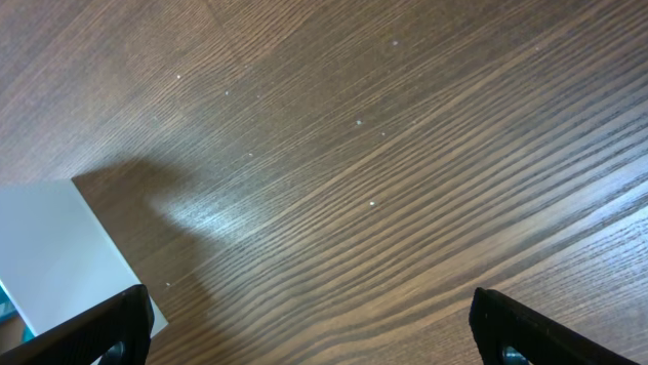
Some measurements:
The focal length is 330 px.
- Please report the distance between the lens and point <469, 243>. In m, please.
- Close to 0.267 metres.
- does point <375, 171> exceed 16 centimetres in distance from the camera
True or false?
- True
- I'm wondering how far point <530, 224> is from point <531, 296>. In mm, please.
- approx 59 millimetres
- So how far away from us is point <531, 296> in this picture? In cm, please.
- About 26.2 centimetres.
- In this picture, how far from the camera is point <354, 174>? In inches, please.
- It's roughly 11.0 inches from the lens.
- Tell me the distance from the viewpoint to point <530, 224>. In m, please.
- It's roughly 0.255 metres from the lens.
